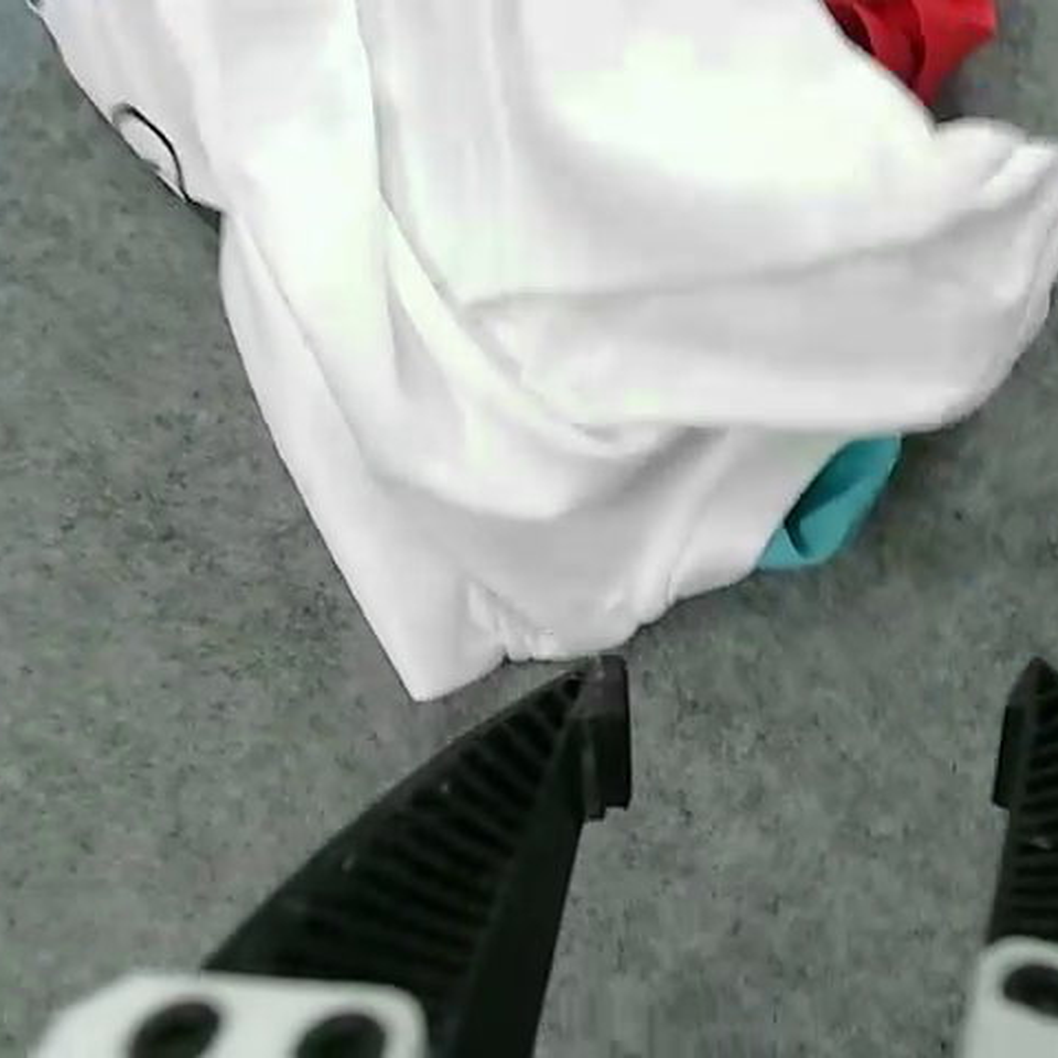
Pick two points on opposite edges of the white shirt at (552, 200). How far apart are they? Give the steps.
Real span ~ 15.9 cm
Endpoints: (246, 368), (847, 39)
Span in pixels = sqrt((847 - 246)**2 + (368 - 39)**2) = 685 px
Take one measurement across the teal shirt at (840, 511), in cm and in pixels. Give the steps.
Real span ~ 1.5 cm
Endpoints: (810, 488), (858, 525)
Span in pixels = sqrt((858 - 810)**2 + (525 - 488)**2) = 61 px
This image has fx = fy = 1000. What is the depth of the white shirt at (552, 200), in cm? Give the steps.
Distance = focal length * real span / span in pixels = 1000 * 15.9 / 685 = 23.2 cm
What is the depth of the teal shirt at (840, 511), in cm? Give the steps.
Distance = focal length * real span / span in pixels = 1000 * 1.5 / 61 = 24.6 cm
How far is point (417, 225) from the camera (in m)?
0.222
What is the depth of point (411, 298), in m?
0.219
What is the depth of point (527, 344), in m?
0.219
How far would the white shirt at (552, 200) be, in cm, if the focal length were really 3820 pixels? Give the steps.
Distance = focal length * real span / span in pixels = 3820 * 15.9 / 685 = 88.7 cm
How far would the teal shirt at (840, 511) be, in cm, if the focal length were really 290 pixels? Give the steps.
Distance = focal length * real span / span in pixels = 290 * 1.5 / 61 = 7.1 cm
